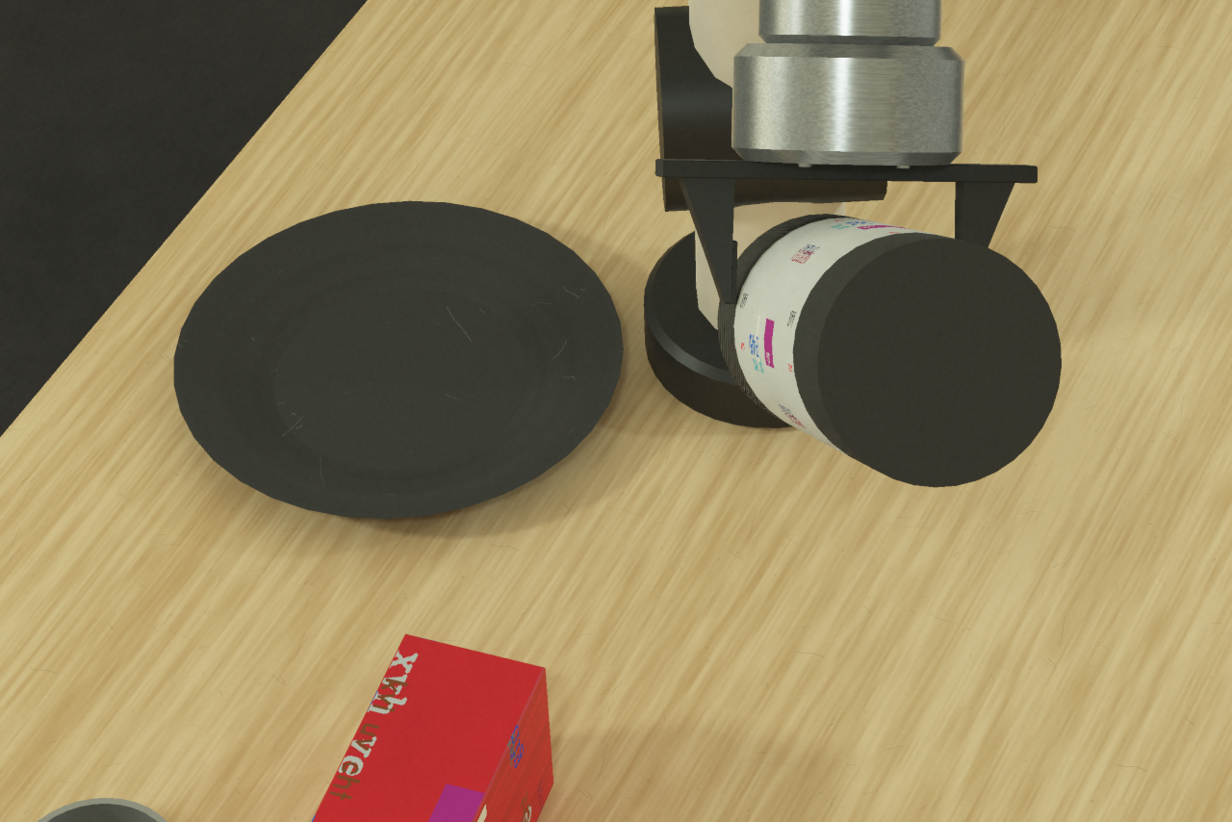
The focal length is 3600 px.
Compute the depth of the plate at (x=397, y=359) in camera coordinates. Tell me briefly.
The camera is 176 cm from the plate at (x=397, y=359).
Compute the depth of the bottle at (x=893, y=346) in camera coordinates. Tell me briefly.
The camera is 109 cm from the bottle at (x=893, y=346).
Compute the depth of the surface at (x=855, y=337) in camera coordinates. Tell me briefly.
The camera is 109 cm from the surface at (x=855, y=337).
Compute the depth of the surface at (x=621, y=61) in camera coordinates. Tell me briefly.
The camera is 192 cm from the surface at (x=621, y=61).
Compute the depth of the surface at (x=391, y=235) in camera coordinates. Tell me briefly.
The camera is 180 cm from the surface at (x=391, y=235).
Compute the depth of the surface at (x=971, y=383) in camera coordinates. Tell me briefly.
The camera is 110 cm from the surface at (x=971, y=383).
quick check: the surface at (x=101, y=821) or the surface at (x=878, y=476) closer to cam? Tell me briefly.
the surface at (x=101, y=821)
depth from camera for the surface at (x=233, y=530)
Tell me briefly.
About 169 cm.
